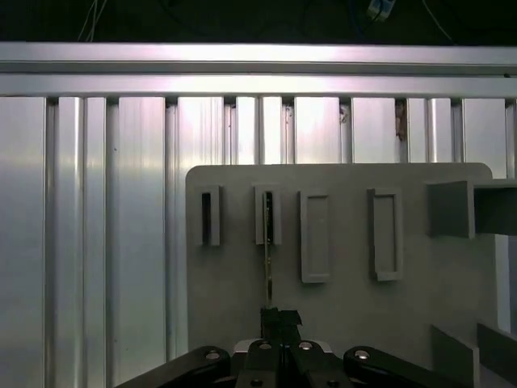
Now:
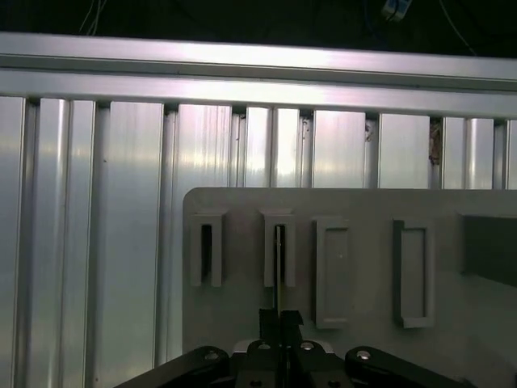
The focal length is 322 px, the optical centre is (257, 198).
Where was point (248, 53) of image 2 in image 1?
[235, 51]
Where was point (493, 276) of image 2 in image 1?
[450, 230]
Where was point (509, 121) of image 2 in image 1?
[463, 100]
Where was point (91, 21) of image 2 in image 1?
[89, 30]
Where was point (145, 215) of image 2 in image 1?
[152, 194]
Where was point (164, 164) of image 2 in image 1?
[167, 151]
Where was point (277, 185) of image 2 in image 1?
[265, 163]
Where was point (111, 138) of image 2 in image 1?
[121, 129]
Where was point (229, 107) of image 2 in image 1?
[221, 98]
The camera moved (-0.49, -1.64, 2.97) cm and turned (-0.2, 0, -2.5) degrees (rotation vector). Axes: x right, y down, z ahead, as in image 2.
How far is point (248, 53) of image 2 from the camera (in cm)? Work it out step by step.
Match in image 1: (235, 51)
Lens distortion: small
With the camera's turn undone = (235, 51) rotated by (0.2, 0, 2.5) degrees = (241, 49)
Parallax in x = 241 - 248 = -7 px, too small to triangulate
Estimated depth: about 18.7 cm
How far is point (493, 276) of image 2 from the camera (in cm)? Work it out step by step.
Match in image 1: (450, 230)
Lens distortion: small
With the camera's turn undone = (450, 230) rotated by (0.2, 0, 2.5) degrees = (448, 237)
Parallax in x = 448 - 493 = -45 px
Pixels from centre = 448 - 257 = 191 px
Depth = (focal length * move right - pixels from centre * move ahead) / parallax = (322 * (-0.49) - 191 * 2.97) / (-45) = (-157.78 - 567.27) / (-45) = -725.05 / (-45) = 16.1 cm
